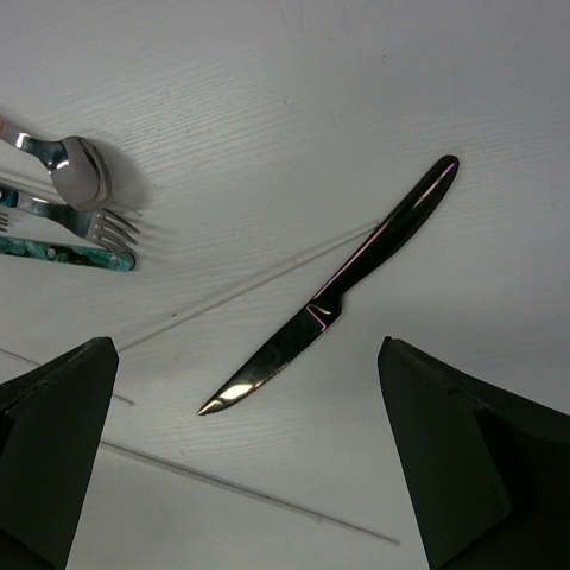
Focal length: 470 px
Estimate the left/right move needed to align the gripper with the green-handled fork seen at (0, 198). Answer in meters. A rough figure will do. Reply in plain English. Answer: Looks like 0.16 meters left.
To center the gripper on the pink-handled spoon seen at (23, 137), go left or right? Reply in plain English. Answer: It's left for the pink-handled spoon seen at (23, 137).
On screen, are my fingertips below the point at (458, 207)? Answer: Yes.
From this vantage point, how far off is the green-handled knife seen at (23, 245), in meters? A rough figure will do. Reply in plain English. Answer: It's 0.31 meters away.
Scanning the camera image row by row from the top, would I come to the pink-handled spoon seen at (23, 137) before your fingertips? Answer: Yes.
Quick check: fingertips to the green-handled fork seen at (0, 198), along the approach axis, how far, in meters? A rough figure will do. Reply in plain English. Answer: Something like 0.16 meters.
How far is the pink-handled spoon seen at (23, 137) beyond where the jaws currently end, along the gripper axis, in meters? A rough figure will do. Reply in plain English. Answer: The pink-handled spoon seen at (23, 137) is 0.18 meters ahead.
